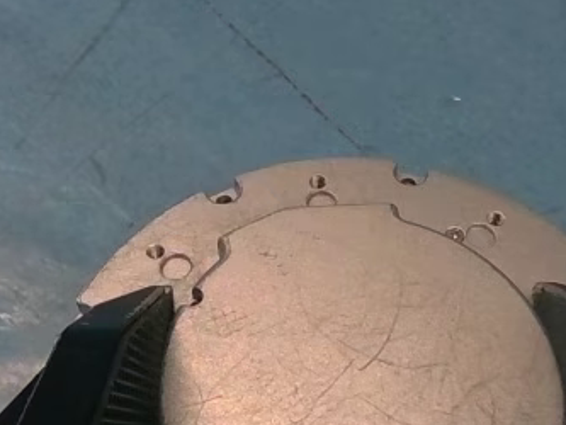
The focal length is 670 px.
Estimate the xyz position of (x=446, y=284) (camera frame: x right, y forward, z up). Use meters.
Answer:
(0.025, 0.102, -0.011)

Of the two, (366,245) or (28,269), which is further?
(28,269)

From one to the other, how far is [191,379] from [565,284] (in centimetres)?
6.2

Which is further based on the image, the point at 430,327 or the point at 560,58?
the point at 560,58

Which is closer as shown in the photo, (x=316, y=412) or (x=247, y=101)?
(x=316, y=412)

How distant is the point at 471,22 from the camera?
205 mm

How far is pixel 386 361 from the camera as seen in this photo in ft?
0.305

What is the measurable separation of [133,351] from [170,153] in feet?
0.306

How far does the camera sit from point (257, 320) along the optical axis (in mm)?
98

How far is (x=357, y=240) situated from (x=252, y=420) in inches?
1.35

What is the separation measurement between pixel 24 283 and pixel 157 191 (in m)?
0.037

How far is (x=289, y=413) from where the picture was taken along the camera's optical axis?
0.088 meters

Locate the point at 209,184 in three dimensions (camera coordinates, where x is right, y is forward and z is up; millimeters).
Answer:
(-18, 166, 7)

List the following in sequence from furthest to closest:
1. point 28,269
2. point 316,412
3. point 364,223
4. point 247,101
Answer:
point 247,101, point 28,269, point 364,223, point 316,412

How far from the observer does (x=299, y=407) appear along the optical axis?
0.089 m

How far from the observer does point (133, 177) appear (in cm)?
16.5

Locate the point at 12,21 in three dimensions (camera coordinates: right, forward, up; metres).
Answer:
(-0.077, 0.192, 0.055)

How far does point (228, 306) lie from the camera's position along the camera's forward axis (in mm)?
100

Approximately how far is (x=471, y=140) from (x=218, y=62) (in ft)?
0.237

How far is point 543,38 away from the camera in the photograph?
0.203 meters

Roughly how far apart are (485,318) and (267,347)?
0.105 ft

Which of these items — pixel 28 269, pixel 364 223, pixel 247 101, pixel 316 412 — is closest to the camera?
pixel 316 412

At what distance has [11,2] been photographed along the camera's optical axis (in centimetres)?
19.6
